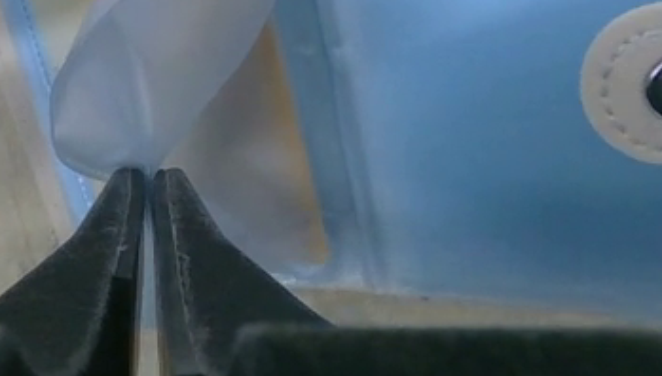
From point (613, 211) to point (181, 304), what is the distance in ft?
0.308

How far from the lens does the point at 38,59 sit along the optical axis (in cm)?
18.4

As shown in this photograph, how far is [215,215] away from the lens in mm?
185

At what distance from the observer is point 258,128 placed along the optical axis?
171 millimetres

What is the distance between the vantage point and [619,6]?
0.456ft

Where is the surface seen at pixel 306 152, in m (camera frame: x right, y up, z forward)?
(-0.006, 0.007, 0.171)

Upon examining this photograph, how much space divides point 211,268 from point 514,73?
7.4cm

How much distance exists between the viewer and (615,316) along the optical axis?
6.56 inches

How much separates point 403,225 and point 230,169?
0.037 meters

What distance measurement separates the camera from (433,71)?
0.506 feet

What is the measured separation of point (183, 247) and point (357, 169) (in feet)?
0.231

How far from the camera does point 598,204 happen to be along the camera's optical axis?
0.515ft

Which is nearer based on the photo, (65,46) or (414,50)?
(414,50)

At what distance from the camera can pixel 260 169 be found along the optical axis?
17.6 centimetres

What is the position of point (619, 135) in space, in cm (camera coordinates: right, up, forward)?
(4.5, 0.9, 14.2)

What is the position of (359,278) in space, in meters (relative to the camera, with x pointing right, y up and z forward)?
(0.005, -0.019, 0.183)

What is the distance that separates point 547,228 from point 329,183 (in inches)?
1.63

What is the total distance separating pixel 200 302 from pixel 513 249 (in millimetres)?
92

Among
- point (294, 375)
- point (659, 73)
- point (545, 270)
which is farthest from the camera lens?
point (545, 270)

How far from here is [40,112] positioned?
0.631 ft

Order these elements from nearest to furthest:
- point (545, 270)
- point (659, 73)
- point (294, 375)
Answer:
point (294, 375) → point (659, 73) → point (545, 270)

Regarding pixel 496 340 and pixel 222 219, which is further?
pixel 222 219
